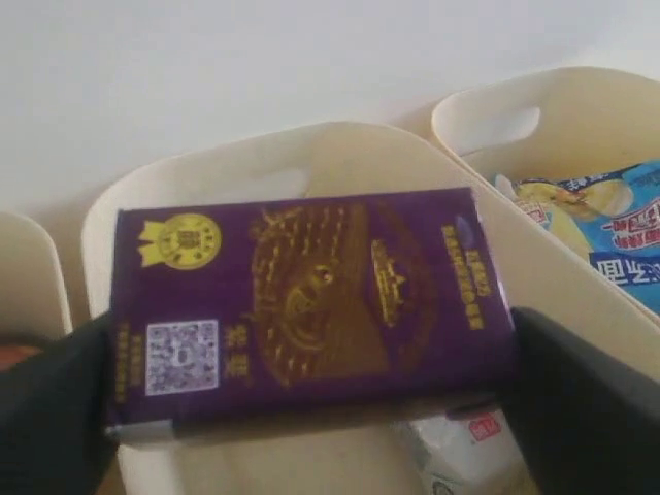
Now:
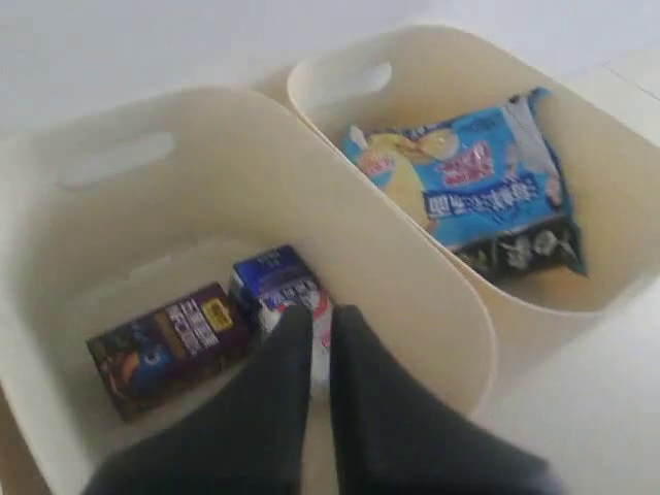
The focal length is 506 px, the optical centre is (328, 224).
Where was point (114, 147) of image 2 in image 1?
[246, 180]
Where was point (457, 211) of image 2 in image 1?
[635, 279]
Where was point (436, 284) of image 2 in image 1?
[643, 358]
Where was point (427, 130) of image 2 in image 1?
[590, 181]
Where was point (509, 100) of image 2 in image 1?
out of view
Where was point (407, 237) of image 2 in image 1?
[595, 294]
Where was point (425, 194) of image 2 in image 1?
[592, 256]
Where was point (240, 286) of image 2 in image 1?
hidden
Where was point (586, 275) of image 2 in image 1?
out of view
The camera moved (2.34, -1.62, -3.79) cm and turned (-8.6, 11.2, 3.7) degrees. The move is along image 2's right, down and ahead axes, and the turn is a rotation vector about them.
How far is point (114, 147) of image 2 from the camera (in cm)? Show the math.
Match in image 1: (246, 180)
Lens distortion: small
Corrected for the turn = (246, 180) rotated by (8.6, -11.2, -3.7) degrees = (131, 106)
Disparity in y = 106 − 147 = -41 px
Pixels from centre = 106 − 224 = -118 px
Depth = (focal length × move down − pixels from centre × move ahead) ÷ disparity = (506 × (-1.62) − (-118) × (-3.79)) ÷ (-41) = (-819.72 − 447.22) ÷ (-41) = -1266.94 ÷ (-41) = 30.9 cm
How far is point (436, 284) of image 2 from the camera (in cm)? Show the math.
Match in image 1: (643, 358)
Lens distortion: small
Corrected for the turn = (643, 358) rotated by (8.6, -11.2, -3.7) degrees = (518, 256)
Disparity in x = 518 − 436 = 82 px
Pixels from centre = 518 − 328 = 190 px
Depth = (focal length × move right − pixels from centre × move ahead) ÷ disparity = (506 × 2.34 − 190 × (-3.79)) ÷ 82 = (1184.04 − (-720.1)) ÷ 82 = 1904.14 ÷ 82 = 23.2 cm
